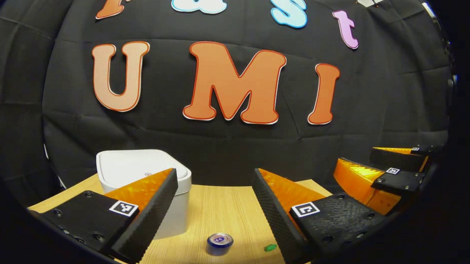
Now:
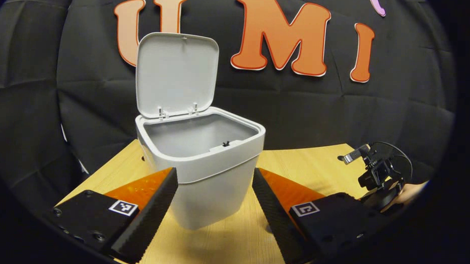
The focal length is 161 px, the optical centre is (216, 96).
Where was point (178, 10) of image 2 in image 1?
[140, 62]
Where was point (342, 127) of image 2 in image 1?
[302, 169]
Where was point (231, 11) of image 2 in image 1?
[186, 63]
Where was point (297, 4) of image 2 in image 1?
[250, 53]
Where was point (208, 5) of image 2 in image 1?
[166, 57]
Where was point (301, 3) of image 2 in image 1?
[255, 51]
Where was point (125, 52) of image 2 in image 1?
[98, 92]
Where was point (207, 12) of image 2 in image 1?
[165, 64]
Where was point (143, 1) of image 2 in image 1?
[114, 48]
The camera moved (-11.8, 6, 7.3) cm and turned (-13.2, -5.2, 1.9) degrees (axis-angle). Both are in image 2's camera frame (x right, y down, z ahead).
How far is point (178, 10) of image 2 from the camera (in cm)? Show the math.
Same point in image 1: (140, 62)
Lens distortion: too large to triangulate
Depth ≈ 46.8 cm
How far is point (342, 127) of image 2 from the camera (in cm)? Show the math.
Same point in image 1: (302, 169)
Lens distortion: too large to triangulate
Depth ≈ 57.8 cm
